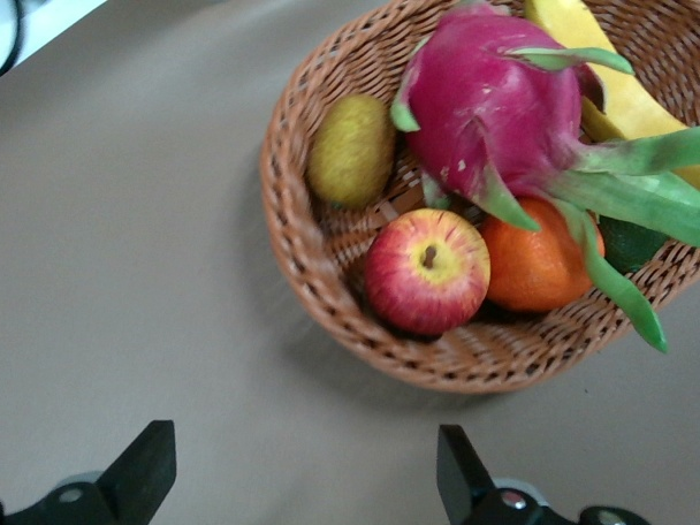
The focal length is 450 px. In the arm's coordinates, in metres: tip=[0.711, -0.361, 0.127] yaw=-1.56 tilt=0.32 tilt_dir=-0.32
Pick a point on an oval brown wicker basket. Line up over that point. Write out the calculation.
Oval brown wicker basket: pixel (501, 351)
Where the gripper would land: (299, 419)
Offset right in the image ≈ 0.117 m
Offset up in the image ≈ 0.039 m
Image right, in the arm's axes = (cos(yaw), sin(yaw)) = (cos(-1.56), sin(-1.56)) = (0.011, -1.000)
Image up, in the arm's axes = (-sin(yaw), cos(yaw)) = (1.000, 0.011)
Move = offset right × image right + offset up × image up = 0.117 × (0.011, -1.000) + 0.039 × (1.000, 0.011) = (0.040, -0.117) m
Target = tip + move = (0.711, -0.361) + (0.040, -0.117) = (0.751, -0.478) m
Distance to move = √(0.040² + (-0.117)²) = 0.124 m
Already lined up (within 0.02 m)? 0.124 ≥ 0.02, so no
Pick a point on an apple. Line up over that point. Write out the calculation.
Apple: pixel (427, 261)
Where the gripper would land: (299, 419)
Offset right in the image ≈ 0.068 m
Offset up in the image ≈ 0.086 m
Image right, in the arm's axes = (cos(yaw), sin(yaw)) = (cos(-1.56), sin(-1.56)) = (0.011, -1.000)
Image up, in the arm's axes = (-sin(yaw), cos(yaw)) = (1.000, 0.011)
Move = offset right × image right + offset up × image up = 0.068 × (0.011, -1.000) + 0.086 × (1.000, 0.011) = (0.087, -0.067) m
Target = tip + move = (0.711, -0.361) + (0.087, -0.067) = (0.798, -0.428) m
Distance to move = √(0.087² + (-0.067)²) = 0.110 m
Already lined up (within 0.02 m)? 0.110 ≥ 0.02, so no
